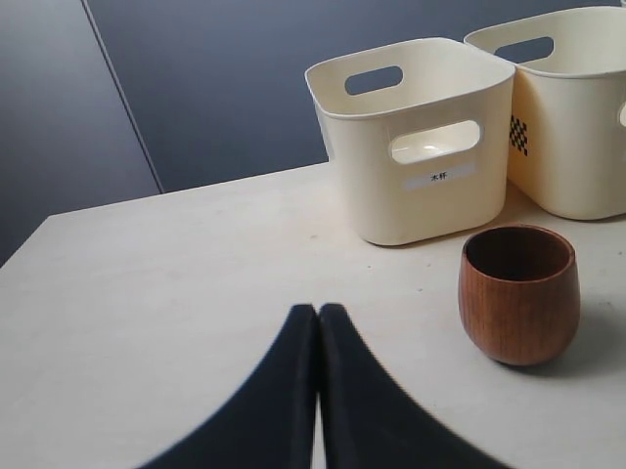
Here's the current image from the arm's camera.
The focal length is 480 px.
<question>Can you measure point [605, 359] to point [589, 35]?
A) 1.126 m B) 0.458 m C) 0.718 m</question>
<answer>B) 0.458 m</answer>
<question>How far does point [605, 359] lie from the point of view of this shot?
A) 0.746 m B) 0.340 m C) 0.503 m D) 1.106 m</question>
<answer>B) 0.340 m</answer>
<question>At what distance from the camera does the wooden cup at [517, 293] appear?
A) 0.571 m B) 0.304 m</question>
<answer>B) 0.304 m</answer>
<question>Depth-wise, point [454, 36] or point [480, 170]: which comes first?
A) point [480, 170] B) point [454, 36]</question>
<answer>A) point [480, 170]</answer>
<question>Work out whether point [63, 340] or point [399, 92] is the more distant one.
A) point [399, 92] B) point [63, 340]</question>
<answer>A) point [399, 92]</answer>
